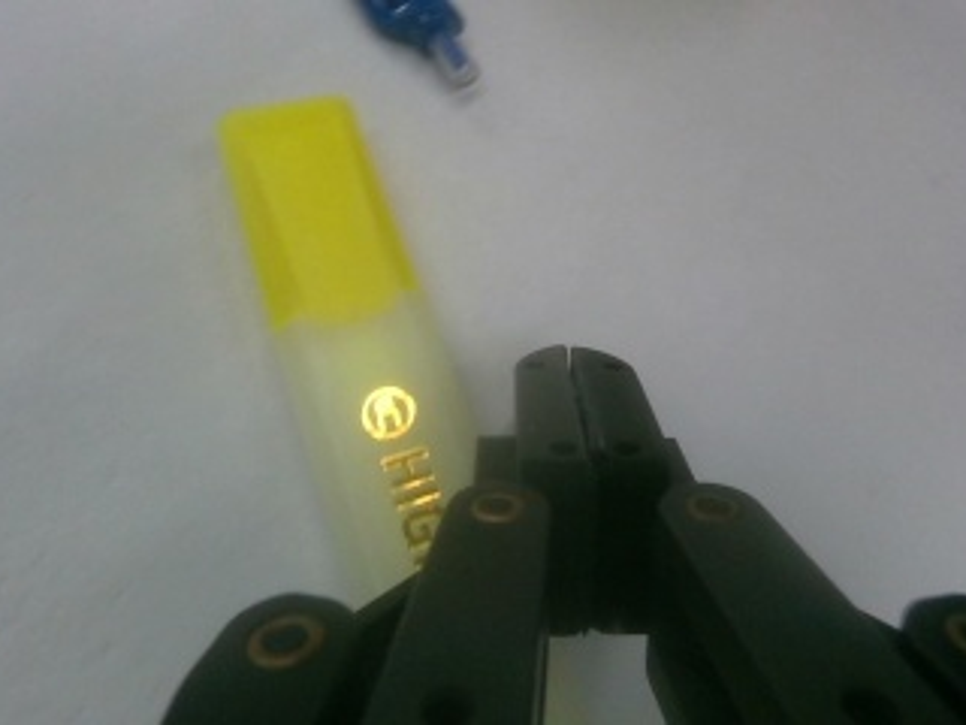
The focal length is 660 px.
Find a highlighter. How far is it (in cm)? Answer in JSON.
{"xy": [369, 370], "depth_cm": 11.1}
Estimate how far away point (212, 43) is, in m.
0.127
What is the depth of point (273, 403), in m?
0.106
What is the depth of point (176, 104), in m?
0.121
